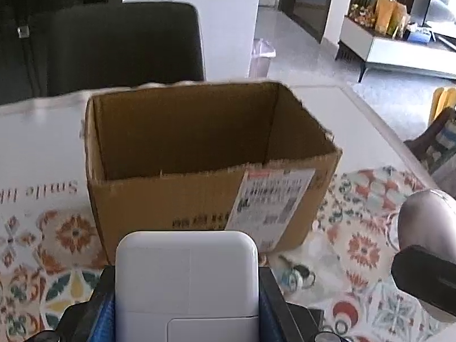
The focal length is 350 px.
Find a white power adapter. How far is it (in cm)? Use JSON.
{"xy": [185, 289], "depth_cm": 8.8}
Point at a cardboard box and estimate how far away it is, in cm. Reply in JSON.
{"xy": [169, 154], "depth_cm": 43.3}
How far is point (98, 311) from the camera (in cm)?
8.1
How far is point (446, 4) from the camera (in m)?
2.101
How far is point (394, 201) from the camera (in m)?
0.464
